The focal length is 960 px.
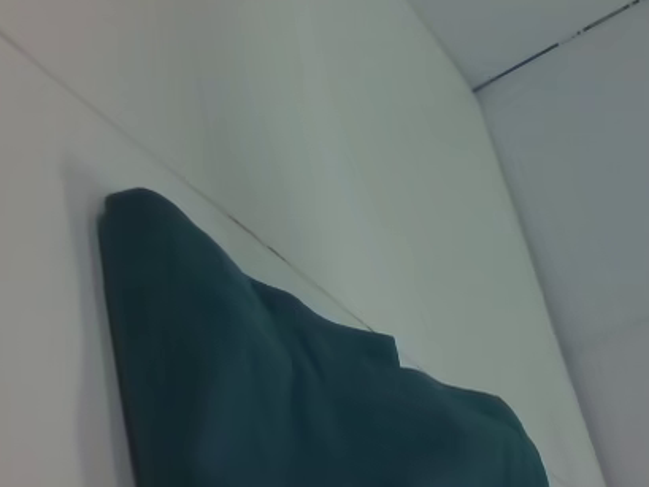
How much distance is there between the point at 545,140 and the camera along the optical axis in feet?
3.783

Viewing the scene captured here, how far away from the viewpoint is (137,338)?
0.339 m

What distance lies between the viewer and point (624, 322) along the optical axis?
3.304 ft

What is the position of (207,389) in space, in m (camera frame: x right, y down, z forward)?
(-0.041, 0.051, 0.334)

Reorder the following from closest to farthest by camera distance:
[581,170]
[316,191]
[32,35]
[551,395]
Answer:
[32,35]
[316,191]
[551,395]
[581,170]

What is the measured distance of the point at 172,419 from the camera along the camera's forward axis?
32.5cm

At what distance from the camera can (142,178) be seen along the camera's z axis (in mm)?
407

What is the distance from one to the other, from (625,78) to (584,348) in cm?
32.5

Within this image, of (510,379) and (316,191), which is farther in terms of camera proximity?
(510,379)

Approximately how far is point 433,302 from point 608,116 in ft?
1.708

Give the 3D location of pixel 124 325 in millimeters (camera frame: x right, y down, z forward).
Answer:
(-70, 29, 341)

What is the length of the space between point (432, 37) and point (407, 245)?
0.499m

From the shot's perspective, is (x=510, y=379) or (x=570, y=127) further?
(x=570, y=127)

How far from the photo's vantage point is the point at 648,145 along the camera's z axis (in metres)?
1.074

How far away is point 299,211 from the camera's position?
54.6 cm

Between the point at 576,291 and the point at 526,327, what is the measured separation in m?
0.150

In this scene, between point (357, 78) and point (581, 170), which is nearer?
point (357, 78)

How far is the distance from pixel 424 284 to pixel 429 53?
1.498 feet

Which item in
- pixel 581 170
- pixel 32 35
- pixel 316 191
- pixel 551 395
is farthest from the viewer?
pixel 581 170

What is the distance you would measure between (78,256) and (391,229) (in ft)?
1.197

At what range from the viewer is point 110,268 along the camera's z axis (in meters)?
0.353

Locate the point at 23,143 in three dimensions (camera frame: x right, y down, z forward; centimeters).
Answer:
(-10.7, -3.5, 34.5)

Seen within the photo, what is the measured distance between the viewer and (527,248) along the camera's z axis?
1105 mm
